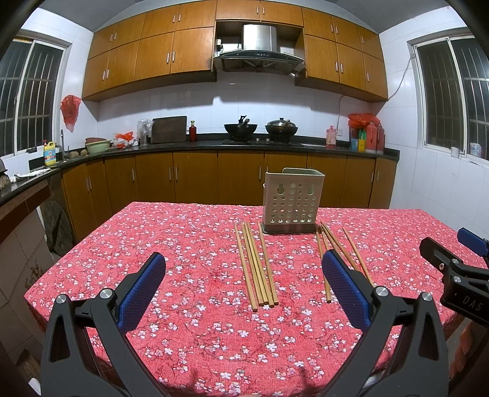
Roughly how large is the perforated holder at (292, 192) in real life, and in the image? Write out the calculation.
True size ~ 15.4 cm
Opposite edges: (291, 233), (294, 168)
Size in the image = sqrt((294 - 291)**2 + (233 - 168)**2) = 65 px
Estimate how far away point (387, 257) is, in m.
0.307
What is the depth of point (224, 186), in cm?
155.9
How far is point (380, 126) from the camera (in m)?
1.677
